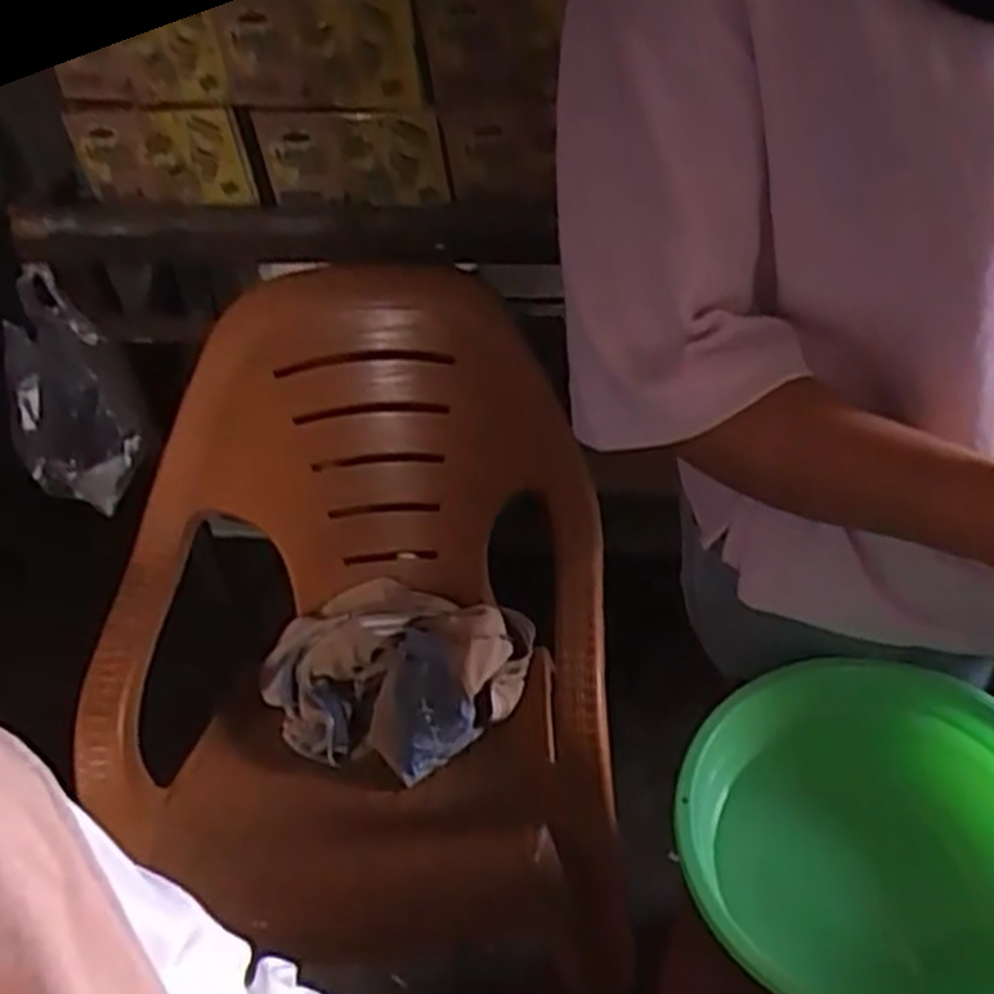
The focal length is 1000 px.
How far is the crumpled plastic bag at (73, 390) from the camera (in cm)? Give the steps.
Edges: (46, 265), (71, 498)
True span ≈ 32.8 cm
Span in the image = √((71 - 46)² + (498 - 265)²) = 234 px
Distance = focal length · true span / span in the image = 1000 · 32.8 / 234 = 140.2 cm
